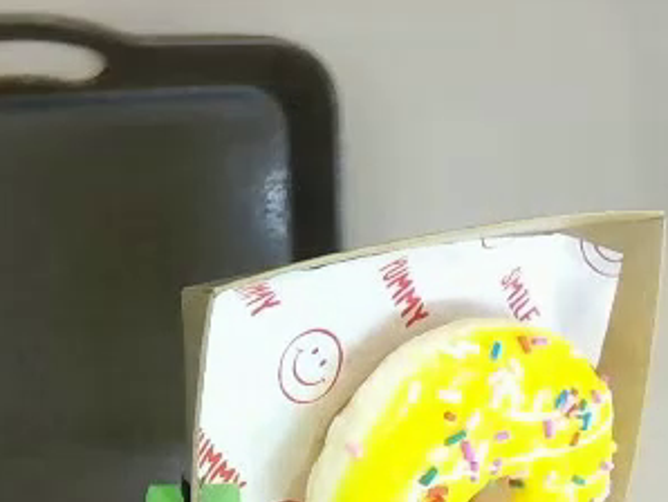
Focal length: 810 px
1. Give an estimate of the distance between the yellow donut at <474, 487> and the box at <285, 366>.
About 0.052 meters apart.
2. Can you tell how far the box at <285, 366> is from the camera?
Somewhere near 0.165 meters.
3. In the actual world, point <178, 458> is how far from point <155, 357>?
Close to 0.053 meters.
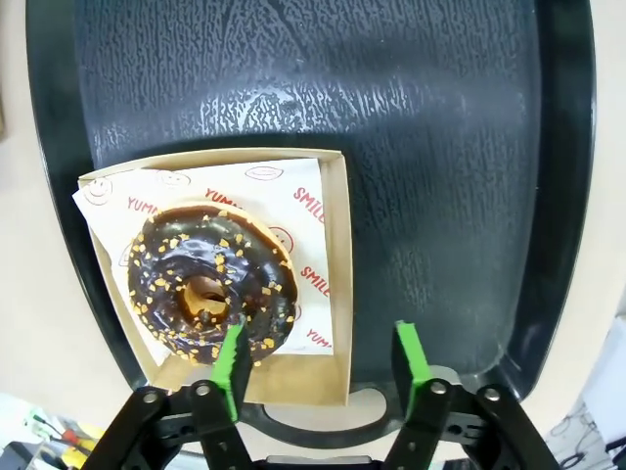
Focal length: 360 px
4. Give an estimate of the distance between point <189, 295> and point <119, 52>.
About 0.134 meters apart.
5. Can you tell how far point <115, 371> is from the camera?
Somewhere near 0.258 meters.
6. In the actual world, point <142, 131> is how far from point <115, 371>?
Close to 0.209 meters.
